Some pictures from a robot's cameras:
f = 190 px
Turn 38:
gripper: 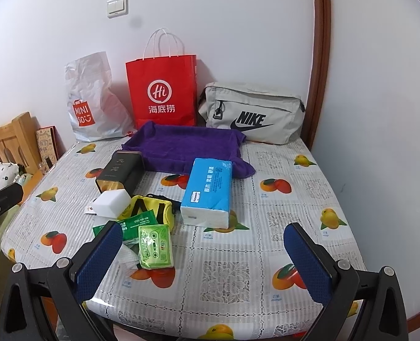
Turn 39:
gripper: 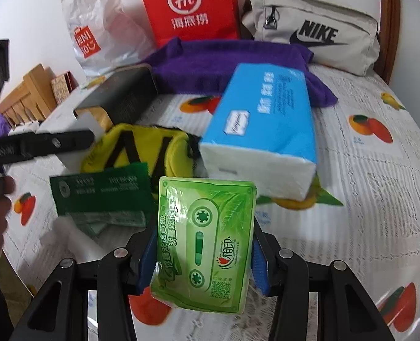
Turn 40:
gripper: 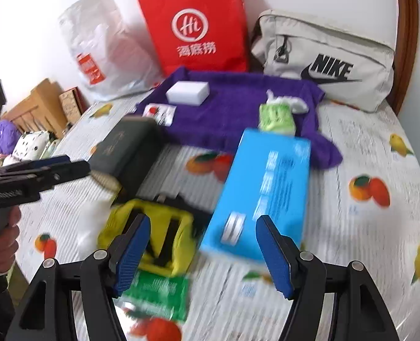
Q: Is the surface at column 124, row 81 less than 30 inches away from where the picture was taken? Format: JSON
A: {"answer": true}
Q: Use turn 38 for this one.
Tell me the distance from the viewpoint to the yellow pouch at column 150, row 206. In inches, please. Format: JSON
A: {"answer_in": 14.1}
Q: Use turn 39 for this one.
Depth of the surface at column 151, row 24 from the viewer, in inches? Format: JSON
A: {"answer_in": 15.1}
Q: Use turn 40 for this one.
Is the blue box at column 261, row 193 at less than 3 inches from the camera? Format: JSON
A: {"answer": false}
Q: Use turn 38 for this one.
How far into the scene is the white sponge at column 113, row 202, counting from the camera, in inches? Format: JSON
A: {"answer_in": 11.6}
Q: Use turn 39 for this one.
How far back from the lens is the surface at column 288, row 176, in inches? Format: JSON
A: {"answer_in": 5.2}
